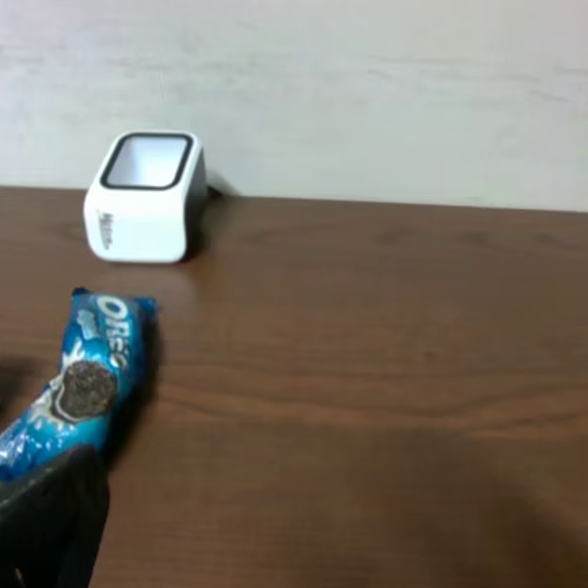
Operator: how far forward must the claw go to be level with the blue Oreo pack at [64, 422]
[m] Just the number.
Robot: 0.145
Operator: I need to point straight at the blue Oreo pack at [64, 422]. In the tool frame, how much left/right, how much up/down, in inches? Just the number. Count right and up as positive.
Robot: -6.1, -4.0
